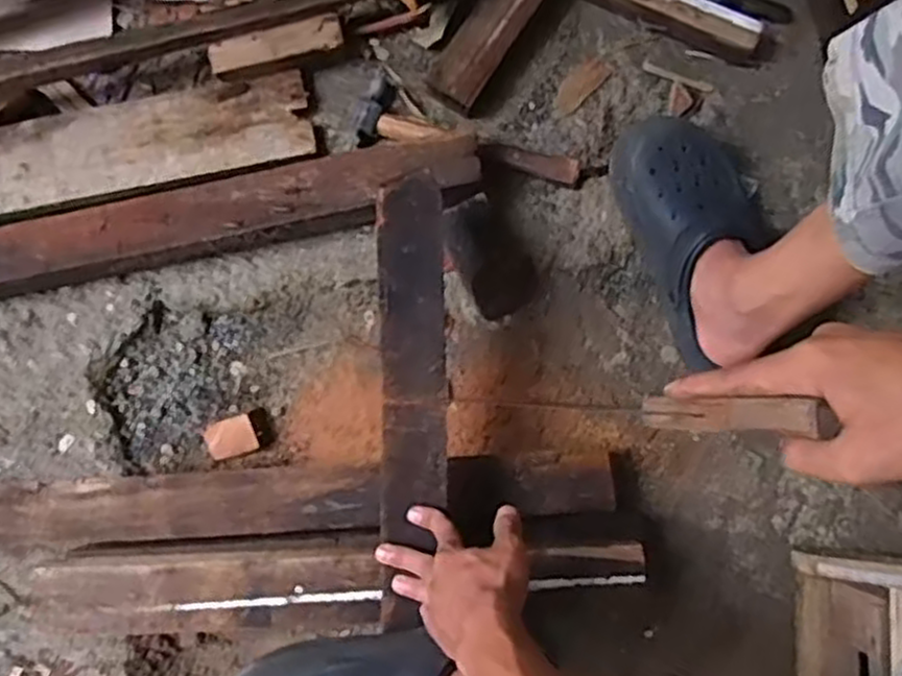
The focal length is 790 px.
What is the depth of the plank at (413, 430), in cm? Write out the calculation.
Edges: (413, 176), (416, 624)
Physical size ~ 38.9 cm
Size in pixels = sqrt((416 - 413)**2 + (624 - 176)**2) = 448 px
Distance from the camera = focal length * physical size / size in pixels = 790 * 38.9 / 448 = 68.6 cm
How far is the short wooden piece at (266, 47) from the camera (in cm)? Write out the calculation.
Edges: (208, 59), (341, 29)
Physical size ~ 14.5 cm
Size in pixels = sqrt((341 - 208)**2 + (59 - 29)**2) = 136 px
Distance from the camera = focal length * physical size / size in pixels = 790 * 14.5 / 136 = 84.2 cm
